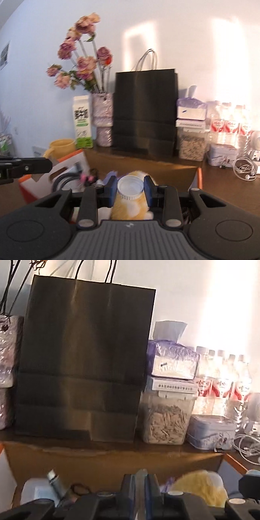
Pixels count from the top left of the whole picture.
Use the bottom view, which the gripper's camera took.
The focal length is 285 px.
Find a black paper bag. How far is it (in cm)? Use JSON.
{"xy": [85, 362], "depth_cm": 56.2}
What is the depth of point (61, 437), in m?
0.583
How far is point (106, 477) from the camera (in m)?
0.384
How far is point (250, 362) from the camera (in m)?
0.766
